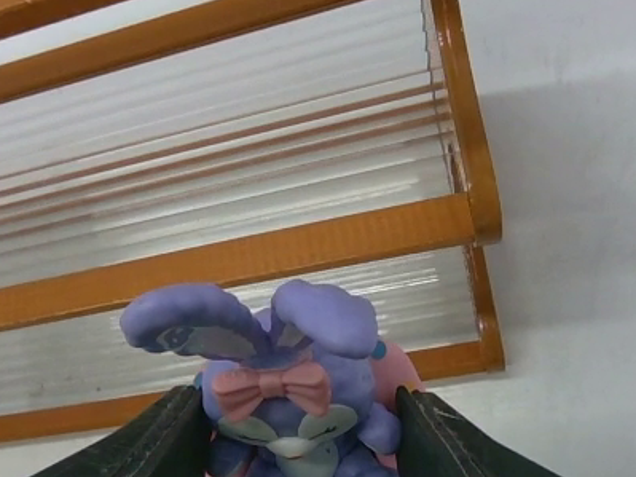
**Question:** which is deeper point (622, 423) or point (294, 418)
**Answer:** Point (622, 423)

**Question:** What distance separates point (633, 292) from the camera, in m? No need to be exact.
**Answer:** 0.38 metres

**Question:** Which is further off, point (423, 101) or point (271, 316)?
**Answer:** Point (423, 101)

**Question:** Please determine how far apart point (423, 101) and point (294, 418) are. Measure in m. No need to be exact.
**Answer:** 0.35 metres

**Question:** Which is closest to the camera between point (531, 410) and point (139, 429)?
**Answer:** Point (139, 429)

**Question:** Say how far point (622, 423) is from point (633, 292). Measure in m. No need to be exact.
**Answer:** 0.08 metres

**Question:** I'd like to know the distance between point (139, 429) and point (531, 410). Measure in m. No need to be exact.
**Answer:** 0.32 metres

